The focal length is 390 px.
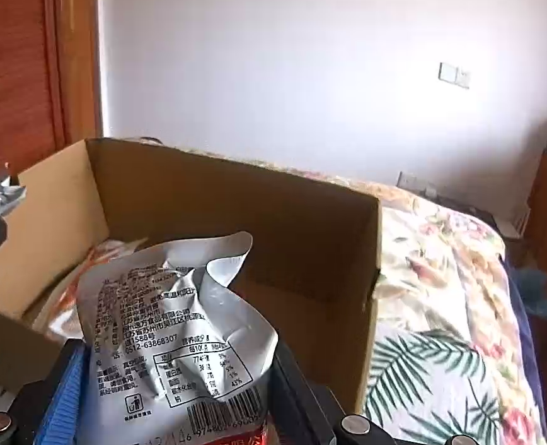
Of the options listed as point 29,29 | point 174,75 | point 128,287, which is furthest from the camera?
point 174,75

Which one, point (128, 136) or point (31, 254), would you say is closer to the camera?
point (31, 254)

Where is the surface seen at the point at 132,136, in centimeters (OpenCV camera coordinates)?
(-85.9, -54.6, 226.3)

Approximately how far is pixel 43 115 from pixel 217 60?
1.090 meters

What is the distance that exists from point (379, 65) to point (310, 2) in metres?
0.438

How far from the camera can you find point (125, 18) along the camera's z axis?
1.892 m

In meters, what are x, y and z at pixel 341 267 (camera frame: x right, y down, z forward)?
(0.066, 0.041, 0.363)

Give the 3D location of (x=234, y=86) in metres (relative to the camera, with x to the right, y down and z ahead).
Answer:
(-0.183, -0.720, 1.976)

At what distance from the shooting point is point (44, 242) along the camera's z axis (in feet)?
1.078

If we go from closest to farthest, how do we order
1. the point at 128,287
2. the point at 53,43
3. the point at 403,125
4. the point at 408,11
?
1. the point at 128,287
2. the point at 53,43
3. the point at 408,11
4. the point at 403,125

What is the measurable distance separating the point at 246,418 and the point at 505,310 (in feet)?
3.288

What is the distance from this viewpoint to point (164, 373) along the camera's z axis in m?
0.092

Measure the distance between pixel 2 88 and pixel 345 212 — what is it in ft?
3.434

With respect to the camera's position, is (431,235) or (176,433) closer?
(176,433)

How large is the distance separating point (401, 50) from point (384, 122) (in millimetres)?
378

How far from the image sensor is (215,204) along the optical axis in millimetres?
369

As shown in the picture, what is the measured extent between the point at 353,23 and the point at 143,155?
5.493 ft

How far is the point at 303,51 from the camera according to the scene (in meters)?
1.805

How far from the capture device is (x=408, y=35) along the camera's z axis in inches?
64.57

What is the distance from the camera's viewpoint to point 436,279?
3.053ft

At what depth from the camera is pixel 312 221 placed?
1.152 feet

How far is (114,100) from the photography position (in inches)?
85.28

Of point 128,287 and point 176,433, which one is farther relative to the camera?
point 128,287
